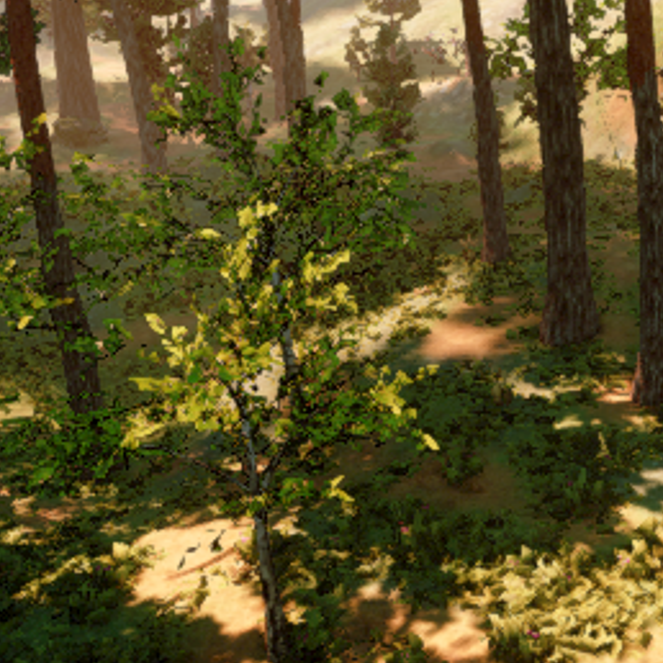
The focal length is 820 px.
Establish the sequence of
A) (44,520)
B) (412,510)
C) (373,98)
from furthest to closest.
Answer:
(373,98) → (44,520) → (412,510)

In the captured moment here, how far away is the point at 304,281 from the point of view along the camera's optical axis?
385 inches

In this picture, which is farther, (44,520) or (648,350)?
(44,520)

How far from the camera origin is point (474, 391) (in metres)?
16.9

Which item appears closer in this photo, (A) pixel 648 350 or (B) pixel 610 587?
(B) pixel 610 587

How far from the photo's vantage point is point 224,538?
554 inches

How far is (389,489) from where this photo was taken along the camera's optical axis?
1454 centimetres

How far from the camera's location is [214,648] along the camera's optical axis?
11356 millimetres

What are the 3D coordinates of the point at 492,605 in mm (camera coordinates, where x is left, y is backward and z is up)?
(-2184, -11017, -3553)

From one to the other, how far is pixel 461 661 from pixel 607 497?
3.97 m

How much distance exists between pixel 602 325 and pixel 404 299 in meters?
5.99

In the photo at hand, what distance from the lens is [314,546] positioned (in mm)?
13258

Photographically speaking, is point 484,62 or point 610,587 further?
point 484,62

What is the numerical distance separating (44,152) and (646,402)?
1245 centimetres

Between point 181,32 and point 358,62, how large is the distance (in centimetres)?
1755

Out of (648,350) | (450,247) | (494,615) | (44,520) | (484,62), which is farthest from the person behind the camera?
(450,247)

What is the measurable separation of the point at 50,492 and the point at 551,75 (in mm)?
12928

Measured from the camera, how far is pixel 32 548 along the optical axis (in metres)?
14.8

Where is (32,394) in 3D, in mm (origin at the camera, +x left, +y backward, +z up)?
(8162, -24925, -1604)

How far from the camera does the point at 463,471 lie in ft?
47.1

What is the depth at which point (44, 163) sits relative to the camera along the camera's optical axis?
1669cm

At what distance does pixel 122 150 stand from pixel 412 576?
125ft

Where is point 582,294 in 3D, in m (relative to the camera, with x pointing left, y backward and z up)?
(-5.53, -17.35, 0.84)
